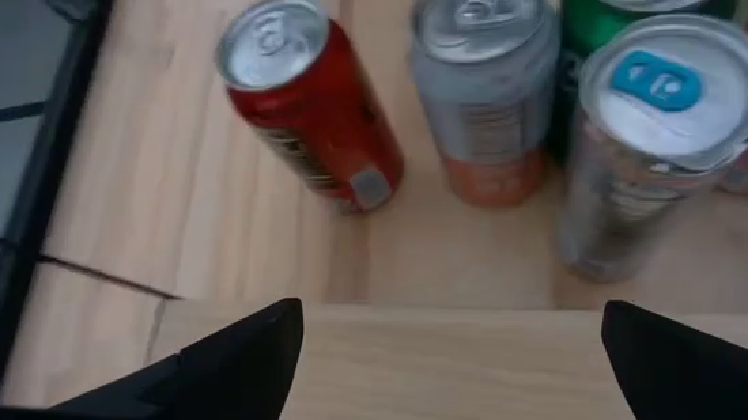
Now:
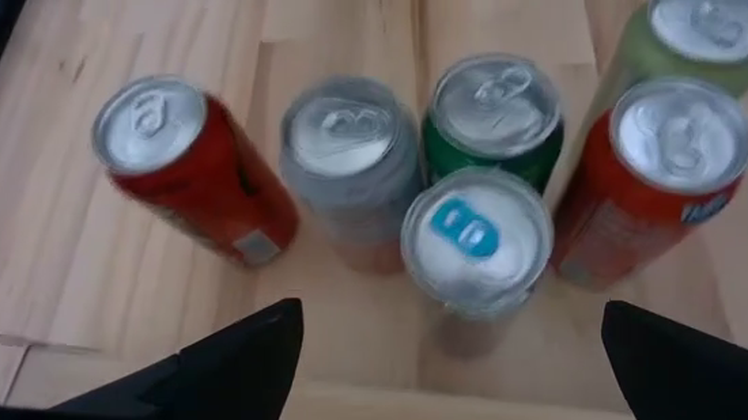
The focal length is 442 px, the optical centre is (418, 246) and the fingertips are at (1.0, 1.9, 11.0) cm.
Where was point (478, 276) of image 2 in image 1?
[681, 130]
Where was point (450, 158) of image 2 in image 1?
[602, 32]
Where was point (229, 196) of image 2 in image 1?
[347, 121]
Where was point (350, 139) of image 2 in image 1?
[490, 20]
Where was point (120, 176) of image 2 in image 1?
[244, 93]
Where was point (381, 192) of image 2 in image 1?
[525, 81]
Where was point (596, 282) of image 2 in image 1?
out of view
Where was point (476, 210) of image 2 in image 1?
[667, 59]
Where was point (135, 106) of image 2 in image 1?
[257, 27]
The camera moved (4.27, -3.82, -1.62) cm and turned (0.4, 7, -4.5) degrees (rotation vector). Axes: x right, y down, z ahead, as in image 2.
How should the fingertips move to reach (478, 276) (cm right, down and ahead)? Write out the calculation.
Same point in image 1: (681, 130)
Lens distortion: small
Corrected for the turn = (681, 130) rotated by (-0.4, -7, 4.5) degrees = (620, 158)
Parallax in x = 620 - 478 = 142 px
Pixels from centre = 620 - 418 = 202 px
Depth = (focal length * move right - pixels from centre * move ahead) / parallax = (442 * 4.27 - 202 * (-1.62)) / 142 = (1887.34 - (-327.24)) / 142 = 2214.58 / 142 = 15.6 cm
Right of the camera = (x - centre x) * depth / focal length = (478 - 418) * 15.6 / 442 = 2.1 cm
Down from the camera = (y - centre y) * depth / focal length = (276 - 246) * 15.6 / 442 = 1.1 cm
Offset = (right, down, depth) - fingertips = (2.1, 1.1, 15.6) - (1.0, 1.9, 11.0) = (1.1, -0.8, 4.6) cm
Is that point where the fingertips would close? no
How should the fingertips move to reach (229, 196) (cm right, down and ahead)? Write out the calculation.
Same point in image 1: (347, 121)
Lens distortion: small
Corrected for the turn = (347, 121) rotated by (-0.4, -7, 4.5) degrees = (301, 114)
Parallax in y = 114 - 196 = -82 px
Pixels from centre = 114 - 246 = -132 px
Depth = (focal length * move down - pixels from centre * move ahead) / parallax = (442 * (-3.82) - (-132) * (-1.62)) / (-82) = (-1688.44 - 213.84) / (-82) = -1902.28 / (-82) = 23.2 cm
Right of the camera = (x - centre x) * depth / focal length = (229 - 418) * 23.2 / 442 = -9.9 cm
Down from the camera = (y - centre y) * depth / focal length = (196 - 246) * 23.2 / 442 = -2.6 cm
Offset = (right, down, depth) - fingertips = (-9.9, -2.6, 23.2) - (1.0, 1.9, 11.0) = (-10.9, -4.5, 12.2) cm
Is that point where the fingertips would close? no
